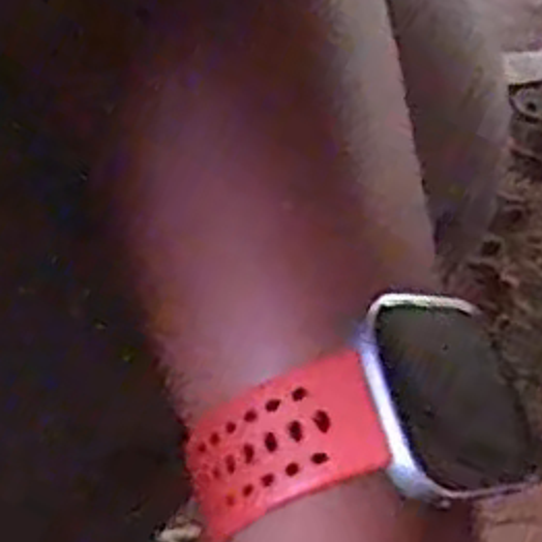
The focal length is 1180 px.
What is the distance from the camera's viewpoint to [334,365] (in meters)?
0.212

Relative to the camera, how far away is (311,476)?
20.9cm

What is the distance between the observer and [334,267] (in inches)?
10.02

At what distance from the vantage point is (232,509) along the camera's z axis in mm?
217

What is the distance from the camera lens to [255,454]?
214mm

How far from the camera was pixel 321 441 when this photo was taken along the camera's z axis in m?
0.208

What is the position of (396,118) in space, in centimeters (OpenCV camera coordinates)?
(2.9, -3.5, 26.8)

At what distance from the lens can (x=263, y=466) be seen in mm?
212

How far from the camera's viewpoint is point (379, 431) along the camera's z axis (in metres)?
0.206

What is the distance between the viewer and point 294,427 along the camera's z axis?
211mm
